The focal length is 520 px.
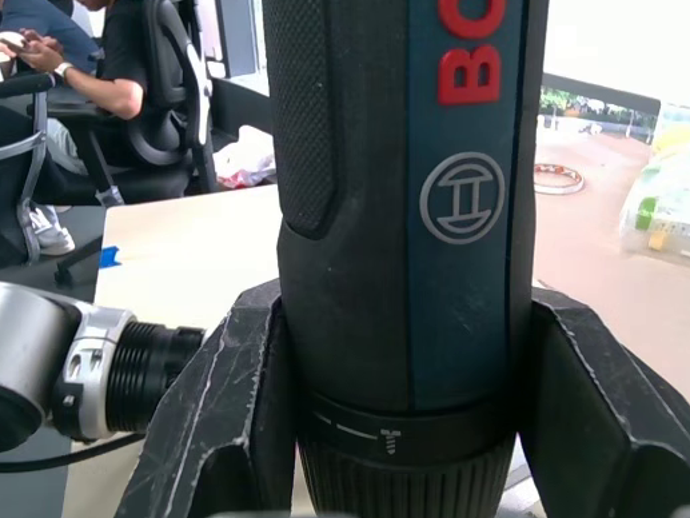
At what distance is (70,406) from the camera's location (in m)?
0.25

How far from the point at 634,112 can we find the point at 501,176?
0.95 meters

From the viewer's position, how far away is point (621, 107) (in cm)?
87.2

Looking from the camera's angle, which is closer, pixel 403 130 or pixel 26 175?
pixel 403 130

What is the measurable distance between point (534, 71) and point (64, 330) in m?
0.27

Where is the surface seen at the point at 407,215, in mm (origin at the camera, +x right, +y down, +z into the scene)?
(7, -5, 61)

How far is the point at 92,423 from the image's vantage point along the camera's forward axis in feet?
0.84

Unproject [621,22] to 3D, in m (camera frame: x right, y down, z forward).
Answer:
(0.479, -0.410, 0.875)

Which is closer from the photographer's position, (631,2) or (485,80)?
(485,80)

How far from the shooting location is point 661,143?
0.68 metres

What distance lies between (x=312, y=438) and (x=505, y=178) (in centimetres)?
4.9

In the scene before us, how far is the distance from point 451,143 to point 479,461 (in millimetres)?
48

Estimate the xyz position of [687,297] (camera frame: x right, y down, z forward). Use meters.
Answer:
(0.290, 0.032, 0.435)

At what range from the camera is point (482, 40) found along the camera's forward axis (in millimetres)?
57

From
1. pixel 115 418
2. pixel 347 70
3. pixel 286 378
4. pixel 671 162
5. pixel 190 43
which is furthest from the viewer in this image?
pixel 190 43

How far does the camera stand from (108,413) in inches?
10.21

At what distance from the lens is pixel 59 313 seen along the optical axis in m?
0.27

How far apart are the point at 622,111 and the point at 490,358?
3.148 feet

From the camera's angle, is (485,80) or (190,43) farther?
(190,43)

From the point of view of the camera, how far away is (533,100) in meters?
0.06

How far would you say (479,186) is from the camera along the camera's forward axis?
6.2 centimetres

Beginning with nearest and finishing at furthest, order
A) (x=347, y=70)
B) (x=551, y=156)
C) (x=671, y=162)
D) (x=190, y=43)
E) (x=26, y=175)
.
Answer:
(x=347, y=70), (x=671, y=162), (x=551, y=156), (x=26, y=175), (x=190, y=43)
